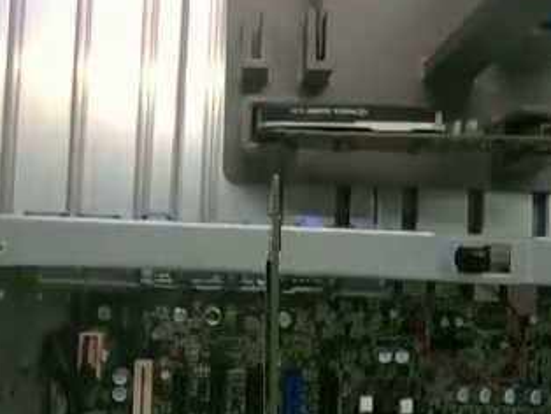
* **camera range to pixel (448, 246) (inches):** 10
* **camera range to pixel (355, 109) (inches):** 13
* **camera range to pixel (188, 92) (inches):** 16
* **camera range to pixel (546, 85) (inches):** 17
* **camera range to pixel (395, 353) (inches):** 15
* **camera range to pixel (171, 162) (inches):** 16
